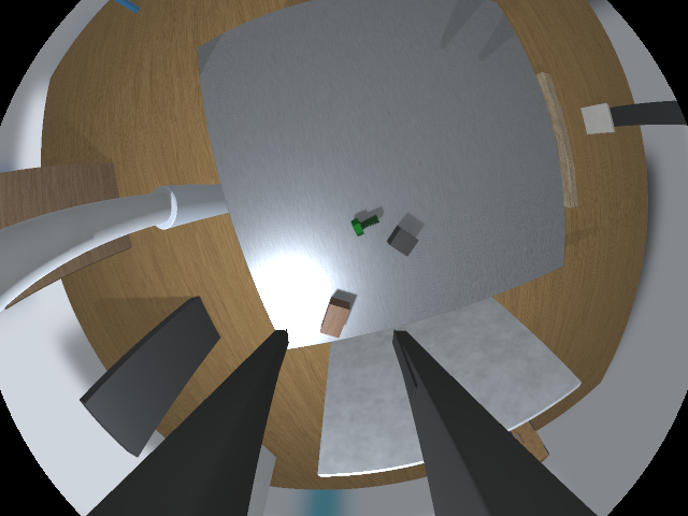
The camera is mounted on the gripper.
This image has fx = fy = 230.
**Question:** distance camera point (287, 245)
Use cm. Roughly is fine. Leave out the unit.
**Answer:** 39

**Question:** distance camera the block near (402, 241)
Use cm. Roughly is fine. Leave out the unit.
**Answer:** 36

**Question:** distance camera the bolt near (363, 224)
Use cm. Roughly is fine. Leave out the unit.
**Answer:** 36

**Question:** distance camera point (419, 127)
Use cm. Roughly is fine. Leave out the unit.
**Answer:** 33

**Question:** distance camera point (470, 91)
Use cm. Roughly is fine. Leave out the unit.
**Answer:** 30

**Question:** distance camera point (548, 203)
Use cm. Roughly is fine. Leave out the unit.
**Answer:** 35

